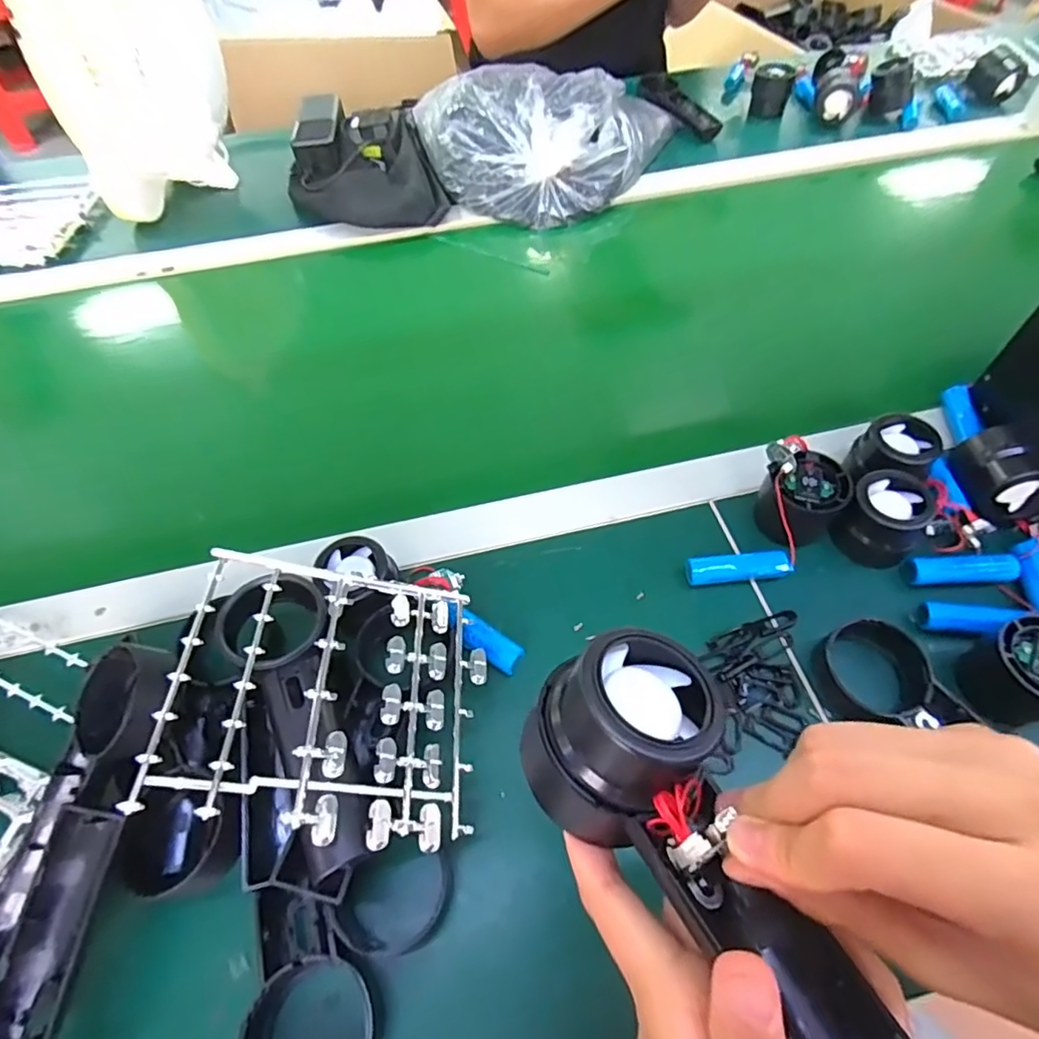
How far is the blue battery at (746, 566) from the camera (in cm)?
40.9
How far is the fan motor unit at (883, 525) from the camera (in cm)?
40.3
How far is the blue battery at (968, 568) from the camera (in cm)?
39.5
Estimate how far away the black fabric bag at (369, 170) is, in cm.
71.0
